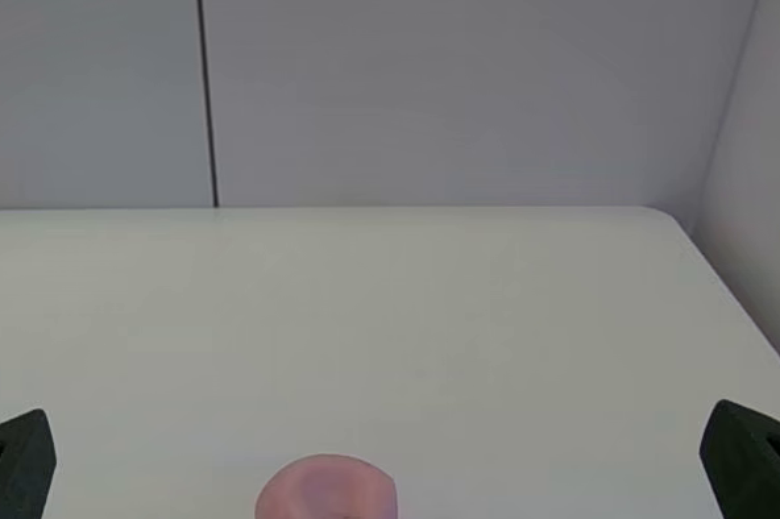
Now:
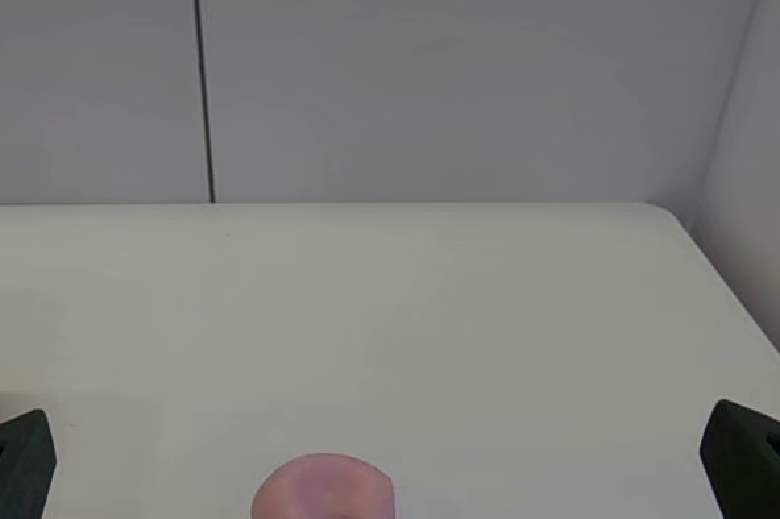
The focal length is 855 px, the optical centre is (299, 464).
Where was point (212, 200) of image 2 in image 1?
[216, 205]
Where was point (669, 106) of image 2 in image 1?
[670, 110]
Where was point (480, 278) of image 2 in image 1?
[481, 281]
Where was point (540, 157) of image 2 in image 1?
[542, 161]
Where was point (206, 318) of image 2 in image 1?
[208, 320]
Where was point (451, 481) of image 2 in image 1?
[452, 482]
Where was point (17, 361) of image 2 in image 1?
[20, 362]
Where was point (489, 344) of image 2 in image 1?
[490, 346]
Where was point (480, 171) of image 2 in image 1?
[481, 175]
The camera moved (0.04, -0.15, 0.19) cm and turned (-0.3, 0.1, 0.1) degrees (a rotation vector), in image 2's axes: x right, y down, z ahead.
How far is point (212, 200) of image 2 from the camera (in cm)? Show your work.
Same point in image 1: (216, 205)
Lens distortion: small
Corrected for the turn = (216, 205) rotated by (0.3, -0.1, -0.1) degrees = (214, 200)
Shift in x = 214 - 212 = 2 px, too small to triangulate
Depth by eye ≈ 71.5 cm
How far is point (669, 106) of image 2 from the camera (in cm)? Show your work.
Same point in image 1: (670, 110)
Lens distortion: small
Corrected for the turn = (670, 110) rotated by (0.3, -0.1, -0.1) degrees = (668, 104)
Shift in y = 104 - 106 = -2 px, too small to triangulate
Depth by eye ≈ 64.4 cm
